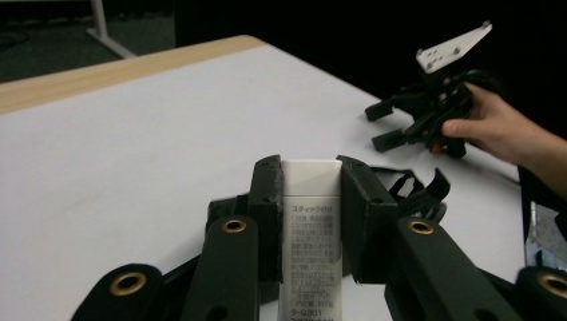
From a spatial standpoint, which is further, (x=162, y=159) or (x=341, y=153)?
(x=341, y=153)

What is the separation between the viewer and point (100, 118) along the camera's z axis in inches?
12.75

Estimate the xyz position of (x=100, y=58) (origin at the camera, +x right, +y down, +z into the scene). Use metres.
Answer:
(-1.058, -0.594, 1.667)

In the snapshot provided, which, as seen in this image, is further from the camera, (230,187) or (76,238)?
(230,187)

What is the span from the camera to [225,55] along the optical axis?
515 millimetres

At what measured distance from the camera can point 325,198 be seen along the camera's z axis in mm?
98

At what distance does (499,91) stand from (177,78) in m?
0.435

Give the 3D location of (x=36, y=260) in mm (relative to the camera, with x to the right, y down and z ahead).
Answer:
(-172, 69, 200)

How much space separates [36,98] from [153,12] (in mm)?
2344

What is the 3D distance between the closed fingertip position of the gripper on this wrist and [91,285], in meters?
0.180

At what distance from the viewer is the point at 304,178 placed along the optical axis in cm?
9.8

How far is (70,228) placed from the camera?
222 mm

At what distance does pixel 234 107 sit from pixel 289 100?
0.090 metres

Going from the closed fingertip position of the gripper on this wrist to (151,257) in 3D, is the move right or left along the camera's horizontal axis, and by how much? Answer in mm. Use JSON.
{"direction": "left", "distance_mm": 110}

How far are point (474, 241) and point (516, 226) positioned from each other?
80 millimetres

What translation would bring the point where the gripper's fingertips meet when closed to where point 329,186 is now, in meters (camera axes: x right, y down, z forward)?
(0.006, 0.001, -0.015)

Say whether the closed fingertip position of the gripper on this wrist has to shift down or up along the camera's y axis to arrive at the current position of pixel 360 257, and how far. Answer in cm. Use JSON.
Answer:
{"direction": "down", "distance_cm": 1.9}

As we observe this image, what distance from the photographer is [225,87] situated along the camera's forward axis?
1.413ft

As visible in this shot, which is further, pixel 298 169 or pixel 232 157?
pixel 232 157

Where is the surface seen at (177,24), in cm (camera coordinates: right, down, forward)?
(-53.0, -67.7, 143.5)

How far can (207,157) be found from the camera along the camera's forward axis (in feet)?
1.031

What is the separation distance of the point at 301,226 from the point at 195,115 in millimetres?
303

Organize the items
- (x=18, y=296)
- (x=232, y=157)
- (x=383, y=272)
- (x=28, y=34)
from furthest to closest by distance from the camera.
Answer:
(x=28, y=34), (x=232, y=157), (x=18, y=296), (x=383, y=272)

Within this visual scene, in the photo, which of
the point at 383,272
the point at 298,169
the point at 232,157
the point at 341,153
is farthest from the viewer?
the point at 341,153

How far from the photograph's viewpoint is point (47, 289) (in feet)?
0.618

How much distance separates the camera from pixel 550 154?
341 millimetres
